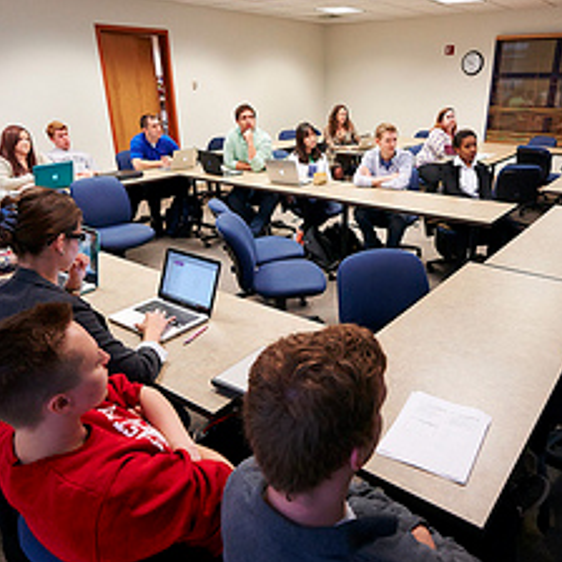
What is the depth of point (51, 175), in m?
4.258
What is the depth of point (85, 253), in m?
2.433
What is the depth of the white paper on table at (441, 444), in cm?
136.1
